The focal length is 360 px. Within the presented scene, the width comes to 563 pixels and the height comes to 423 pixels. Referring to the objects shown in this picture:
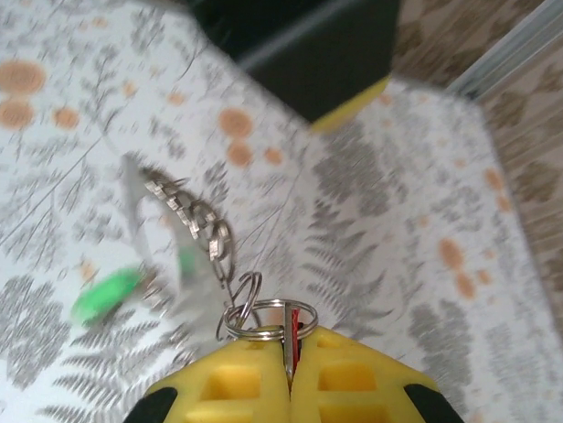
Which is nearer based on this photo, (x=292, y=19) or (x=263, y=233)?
(x=292, y=19)

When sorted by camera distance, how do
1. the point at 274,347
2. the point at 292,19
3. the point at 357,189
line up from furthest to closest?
the point at 357,189, the point at 292,19, the point at 274,347

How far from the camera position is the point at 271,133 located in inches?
16.17

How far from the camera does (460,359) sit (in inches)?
15.13

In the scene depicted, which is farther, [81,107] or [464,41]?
[464,41]

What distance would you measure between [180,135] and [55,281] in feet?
0.573

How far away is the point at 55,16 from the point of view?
0.364 m

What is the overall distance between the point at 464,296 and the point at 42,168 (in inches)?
18.13

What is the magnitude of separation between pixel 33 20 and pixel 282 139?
0.277 metres

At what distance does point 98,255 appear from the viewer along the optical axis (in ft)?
0.953

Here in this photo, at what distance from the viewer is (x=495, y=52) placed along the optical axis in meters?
0.594

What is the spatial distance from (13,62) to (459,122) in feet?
1.924

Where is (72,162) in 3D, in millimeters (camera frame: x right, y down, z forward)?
(-183, -43, 312)

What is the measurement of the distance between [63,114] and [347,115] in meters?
0.300

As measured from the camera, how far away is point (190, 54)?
0.411 m

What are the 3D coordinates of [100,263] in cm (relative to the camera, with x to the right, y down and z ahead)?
(-14.6, 4.2, 28.9)

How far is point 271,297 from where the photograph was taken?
0.332 m

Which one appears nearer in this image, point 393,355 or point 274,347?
point 274,347

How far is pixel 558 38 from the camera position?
1.765ft

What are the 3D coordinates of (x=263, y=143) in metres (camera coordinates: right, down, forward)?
(-0.020, -0.076, 0.400)

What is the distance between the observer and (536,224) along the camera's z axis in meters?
0.539

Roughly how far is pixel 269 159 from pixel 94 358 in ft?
0.804

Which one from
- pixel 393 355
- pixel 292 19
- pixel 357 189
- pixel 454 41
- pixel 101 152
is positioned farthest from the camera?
pixel 454 41
